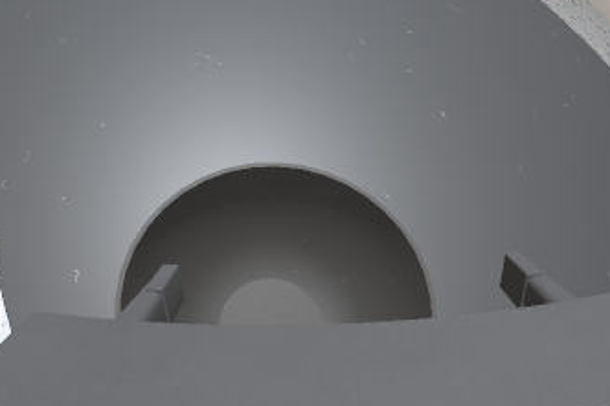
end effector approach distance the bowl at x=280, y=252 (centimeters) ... 13.8
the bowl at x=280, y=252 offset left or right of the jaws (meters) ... left 0.033
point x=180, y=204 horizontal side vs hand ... left
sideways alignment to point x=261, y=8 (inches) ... left 2.7
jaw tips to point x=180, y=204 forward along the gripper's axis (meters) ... 0.099
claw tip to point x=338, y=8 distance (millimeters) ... 418
